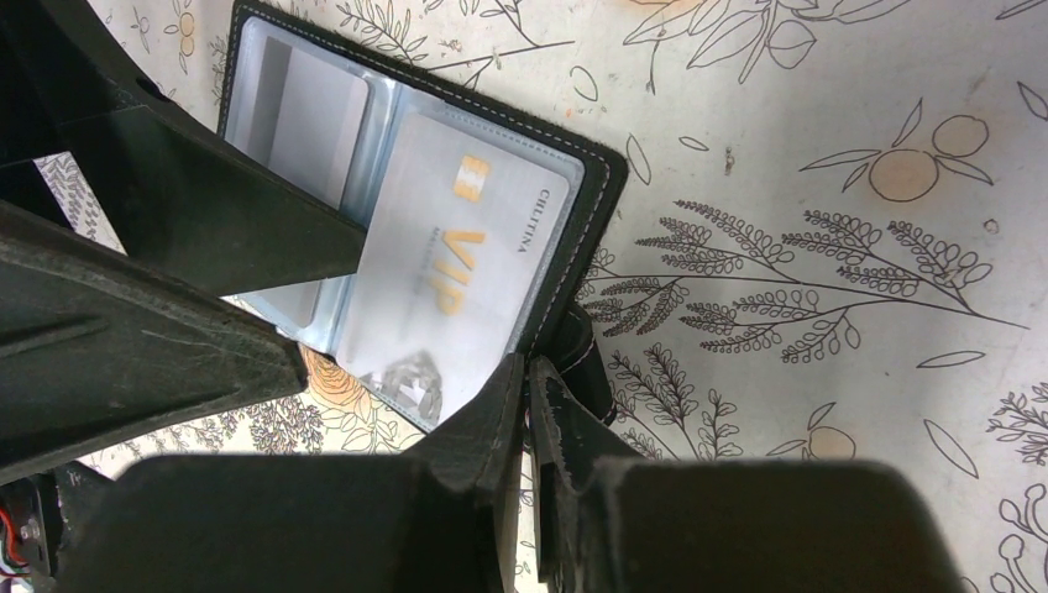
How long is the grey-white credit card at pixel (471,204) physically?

Looks like 9 centimetres.

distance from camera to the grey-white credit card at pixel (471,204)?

I'd say 15 centimetres.

